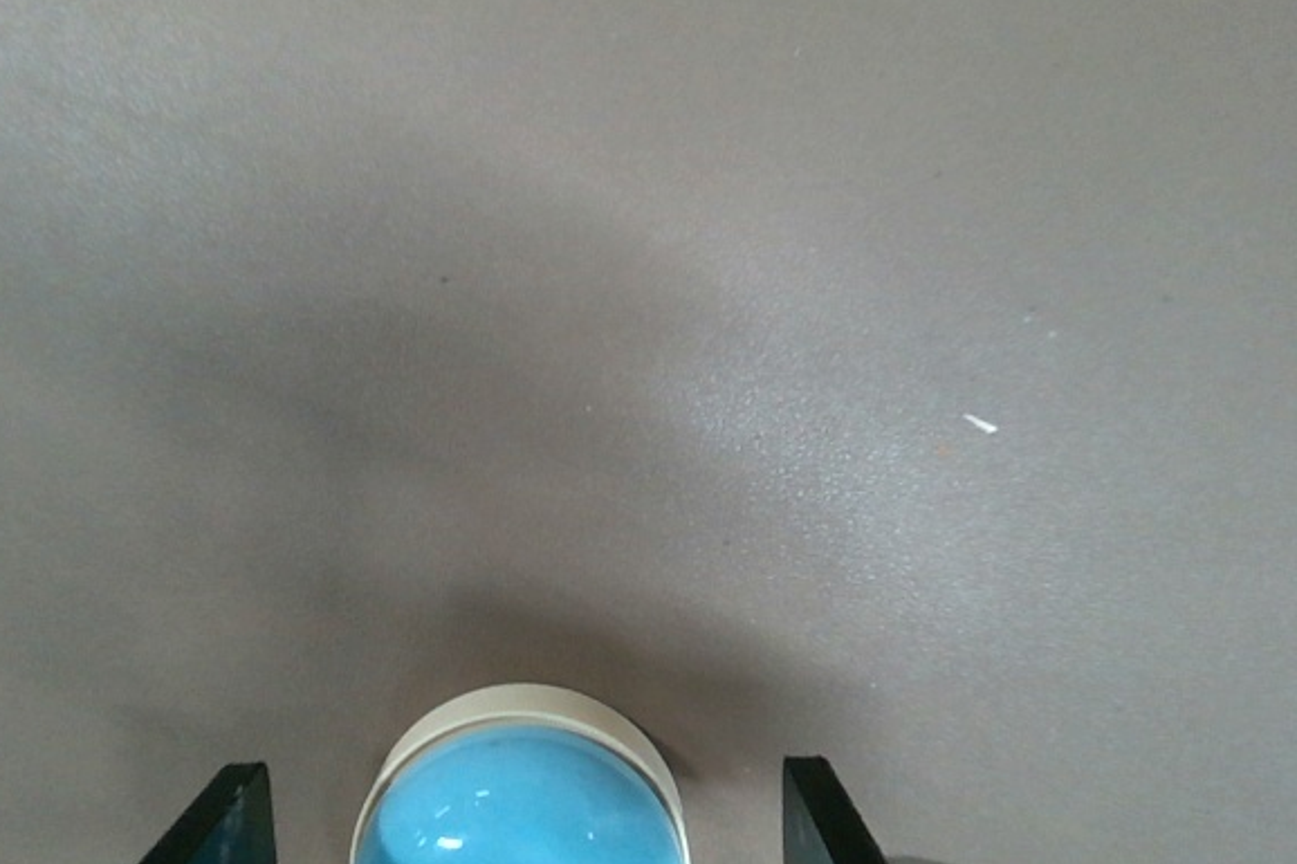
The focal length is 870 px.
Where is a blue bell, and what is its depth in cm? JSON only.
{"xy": [519, 838], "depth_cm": 13.1}
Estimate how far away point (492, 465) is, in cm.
16.5
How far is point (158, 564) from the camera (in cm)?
16.8
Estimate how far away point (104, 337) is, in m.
0.166
